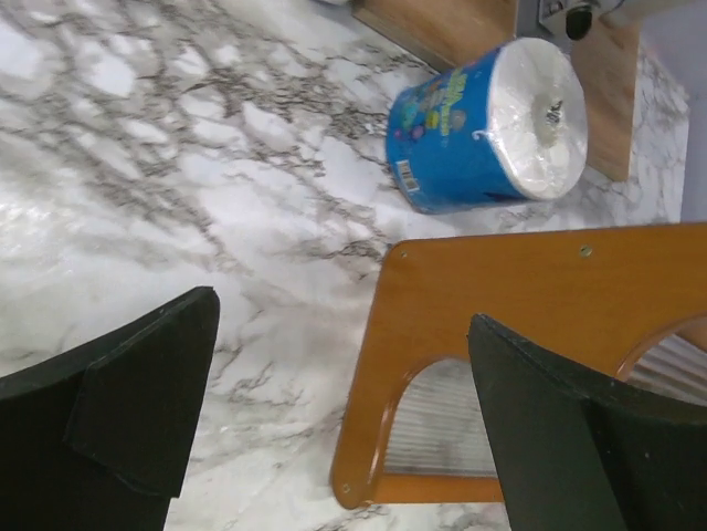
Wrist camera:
1. In the camera image, does the blue-wrapped cylindrical paper towel roll fail to be on the gripper's right?
1: yes
2: no
2
2. If the blue-wrapped cylindrical paper towel roll gets towed away from the middle of the image, which side goes last, left or right?
1: left
2: right
1
